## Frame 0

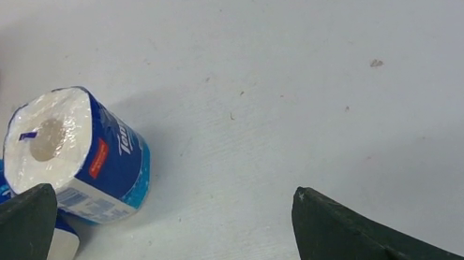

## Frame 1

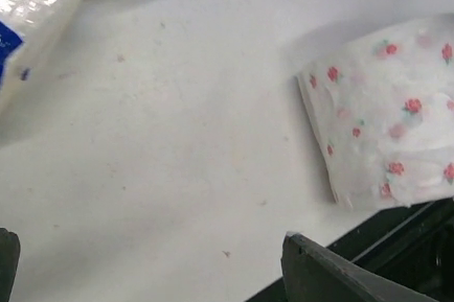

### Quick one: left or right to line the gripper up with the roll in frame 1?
right

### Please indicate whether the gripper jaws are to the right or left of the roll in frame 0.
right

